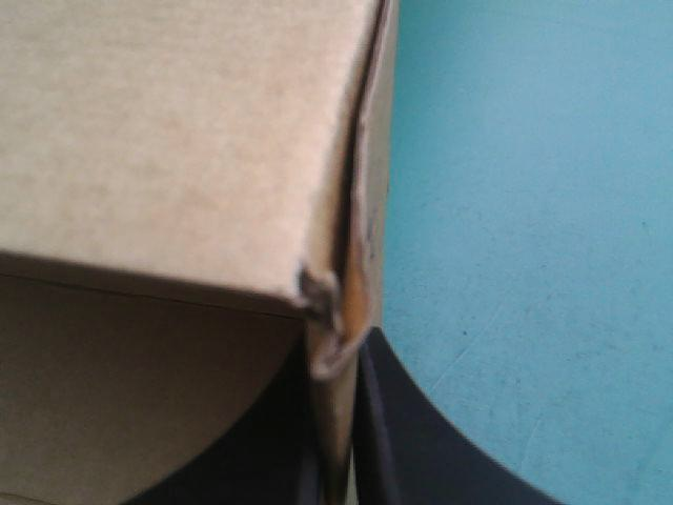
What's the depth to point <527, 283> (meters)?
0.271 m
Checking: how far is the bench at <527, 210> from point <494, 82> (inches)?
4.2 in
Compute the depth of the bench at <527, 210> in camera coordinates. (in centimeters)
29.6 cm
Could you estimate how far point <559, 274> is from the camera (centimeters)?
27.3 cm
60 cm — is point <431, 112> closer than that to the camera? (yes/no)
Yes
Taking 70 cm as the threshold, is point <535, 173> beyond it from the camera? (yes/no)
No
